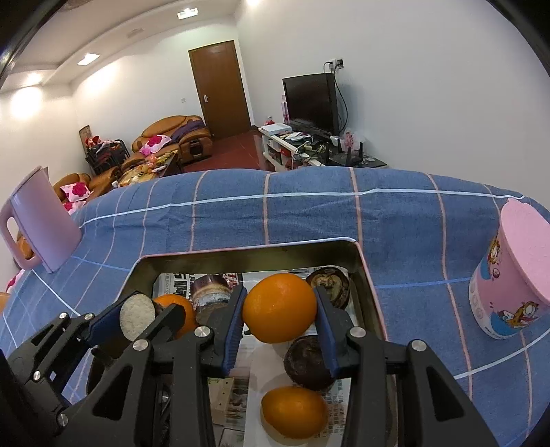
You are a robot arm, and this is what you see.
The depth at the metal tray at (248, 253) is 170 millimeters.
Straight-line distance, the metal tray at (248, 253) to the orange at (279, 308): 82 millimeters.
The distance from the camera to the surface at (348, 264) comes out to 169 millimeters.
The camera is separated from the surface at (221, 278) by 167 millimeters.
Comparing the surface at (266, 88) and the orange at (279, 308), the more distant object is the surface at (266, 88).
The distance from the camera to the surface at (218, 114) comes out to 3494 millimeters.
